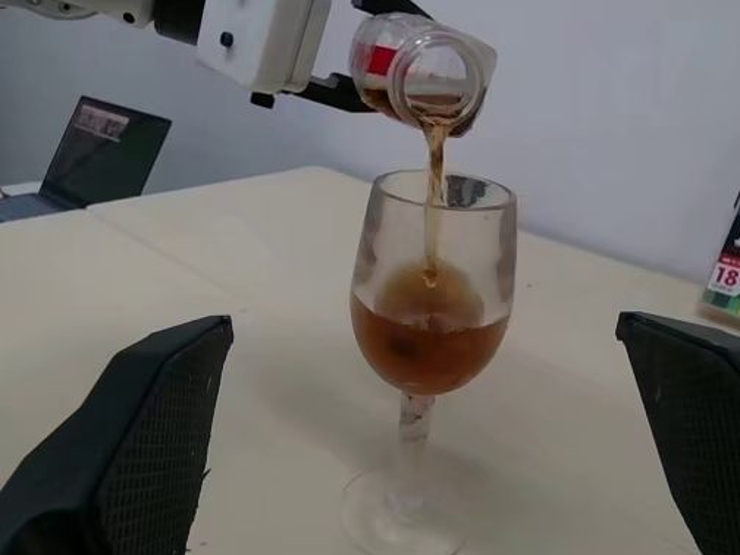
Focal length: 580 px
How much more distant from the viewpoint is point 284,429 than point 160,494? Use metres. approximately 0.270 m
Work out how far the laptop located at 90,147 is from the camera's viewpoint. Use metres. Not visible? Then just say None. approximately 1.108 m
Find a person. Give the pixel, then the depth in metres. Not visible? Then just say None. None
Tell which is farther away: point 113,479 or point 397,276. point 397,276
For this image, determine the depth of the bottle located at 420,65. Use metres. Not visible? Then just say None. approximately 0.222 m
